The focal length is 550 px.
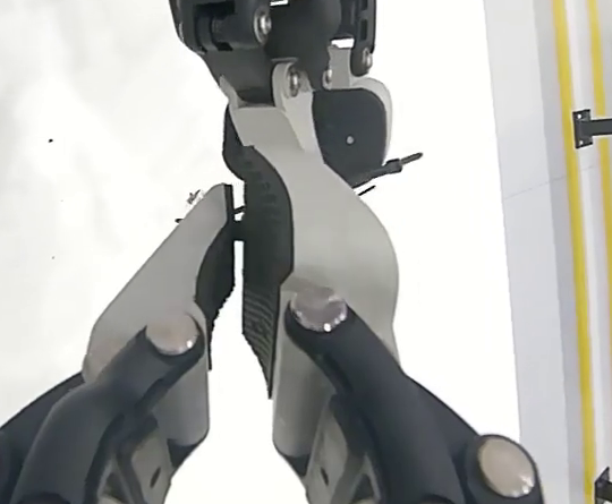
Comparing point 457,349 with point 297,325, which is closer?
point 297,325

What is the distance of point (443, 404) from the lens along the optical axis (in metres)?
0.082

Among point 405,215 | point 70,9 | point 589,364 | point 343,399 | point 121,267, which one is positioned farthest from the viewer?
point 589,364

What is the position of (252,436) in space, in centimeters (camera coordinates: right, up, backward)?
(-3.7, -11.8, -38.6)

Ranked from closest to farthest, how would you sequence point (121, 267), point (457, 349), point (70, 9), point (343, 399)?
point (343, 399) < point (70, 9) < point (121, 267) < point (457, 349)

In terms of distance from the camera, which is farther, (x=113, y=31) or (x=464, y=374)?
(x=464, y=374)

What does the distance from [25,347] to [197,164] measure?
0.447 ft

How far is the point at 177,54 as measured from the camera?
313mm

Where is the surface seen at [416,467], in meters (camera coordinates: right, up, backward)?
(0.012, -0.024, -0.071)

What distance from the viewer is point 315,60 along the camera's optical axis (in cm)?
14.9

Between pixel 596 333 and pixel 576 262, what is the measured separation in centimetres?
23.5

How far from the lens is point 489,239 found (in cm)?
54.2

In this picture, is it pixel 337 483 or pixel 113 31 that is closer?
pixel 337 483

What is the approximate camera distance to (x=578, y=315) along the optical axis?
69.05 inches

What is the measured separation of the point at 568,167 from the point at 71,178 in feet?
5.296

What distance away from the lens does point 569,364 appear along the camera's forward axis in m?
1.766

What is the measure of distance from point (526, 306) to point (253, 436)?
52.68 inches

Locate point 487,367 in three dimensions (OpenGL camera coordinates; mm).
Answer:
(167, -105, -556)

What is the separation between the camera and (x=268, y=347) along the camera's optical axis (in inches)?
4.15

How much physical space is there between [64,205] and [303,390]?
23.9 centimetres

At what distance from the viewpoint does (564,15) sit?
5.081 ft

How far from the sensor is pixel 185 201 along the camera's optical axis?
0.331 meters
